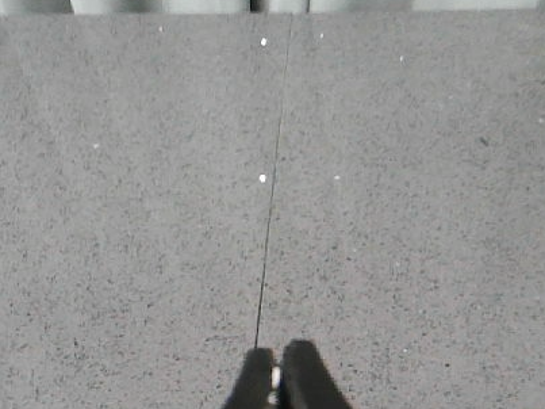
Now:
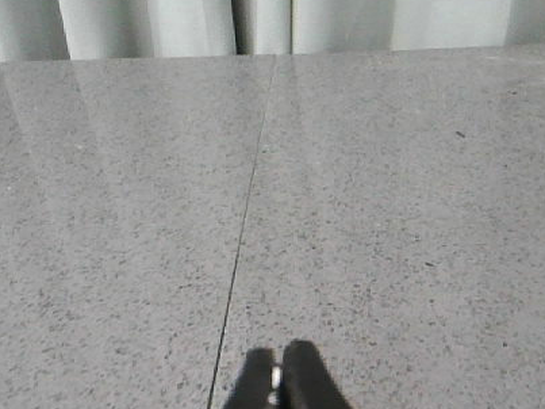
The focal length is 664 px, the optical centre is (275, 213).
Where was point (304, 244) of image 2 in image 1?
[325, 288]
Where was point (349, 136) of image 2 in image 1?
[369, 139]
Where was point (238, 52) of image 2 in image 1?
[252, 8]
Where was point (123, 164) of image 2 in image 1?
[141, 171]
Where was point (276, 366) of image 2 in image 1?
on the gripper
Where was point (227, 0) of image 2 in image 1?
out of view
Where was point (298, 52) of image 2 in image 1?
[315, 10]
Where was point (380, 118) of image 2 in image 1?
[402, 114]
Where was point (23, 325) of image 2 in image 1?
[61, 383]
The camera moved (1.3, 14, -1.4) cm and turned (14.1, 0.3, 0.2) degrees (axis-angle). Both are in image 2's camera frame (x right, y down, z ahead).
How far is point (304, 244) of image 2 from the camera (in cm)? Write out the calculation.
Same point in image 1: (325, 288)
Lens distortion: small
With the camera's turn undone = (325, 288) rotated by (-14.1, -0.3, -0.2) degrees = (325, 462)
Shift in y = 462 - 244 = 218 px
Pixels from centre = 462 - 213 = 249 px
Depth = (focal length * move down - pixels from centre * move ahead) / shift = (664 * 14 - 249 * (-1.4)) / 218 = (9296 - (-348.6)) / 218 = 9644.6 / 218 = 44.2 cm
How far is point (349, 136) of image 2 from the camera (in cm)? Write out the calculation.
Same point in image 1: (369, 139)
Lens distortion: small
With the camera's turn undone = (369, 139) rotated by (-14.1, -0.3, -0.2) degrees = (366, 303)
Shift in y = 303 - 136 = 167 px
Pixels from centre = 303 - 213 = 90 px
Depth = (focal length * move down - pixels from centre * move ahead) / shift = (664 * 14 - 90 * (-1.4)) / 167 = (9296 - (-126)) / 167 = 9422 / 167 = 56.4 cm
